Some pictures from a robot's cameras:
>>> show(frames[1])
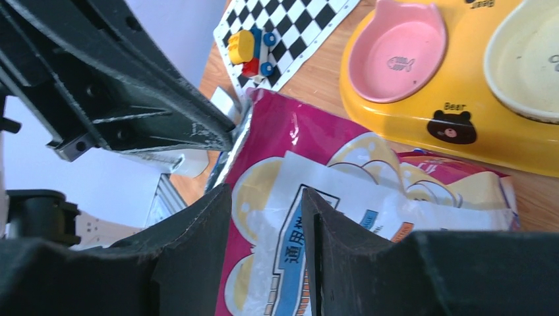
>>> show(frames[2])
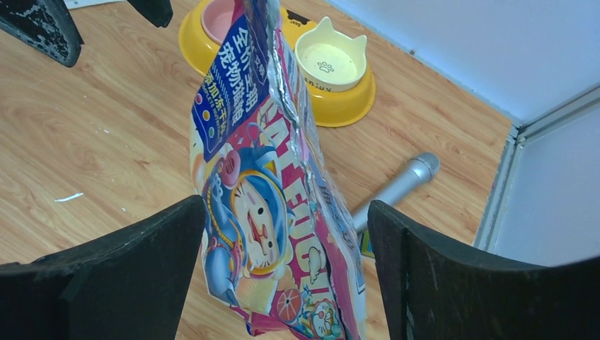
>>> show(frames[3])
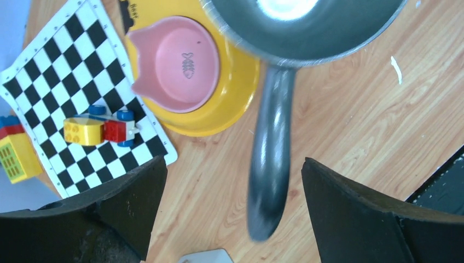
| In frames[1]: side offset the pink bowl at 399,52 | Right 17.2 centimetres. |
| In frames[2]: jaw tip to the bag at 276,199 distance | 6.9 centimetres. |
